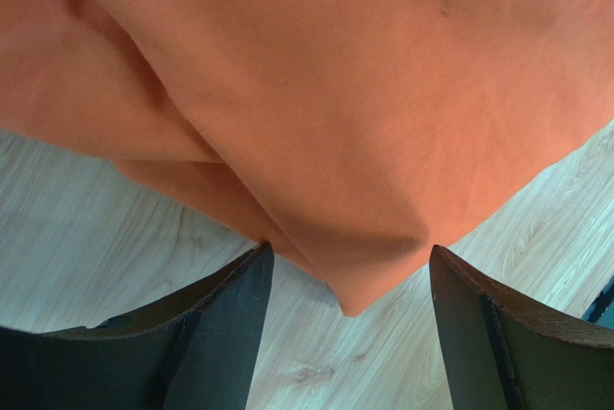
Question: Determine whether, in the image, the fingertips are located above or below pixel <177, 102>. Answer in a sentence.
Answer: The fingertips appear below pixel <177, 102> in the image.

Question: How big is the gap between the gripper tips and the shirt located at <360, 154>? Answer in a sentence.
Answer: The straight-line distance between the gripper tips and the shirt located at <360, 154> is 4.6 cm.

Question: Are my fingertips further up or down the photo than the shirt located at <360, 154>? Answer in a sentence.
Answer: The fingertips are further down in the photo.

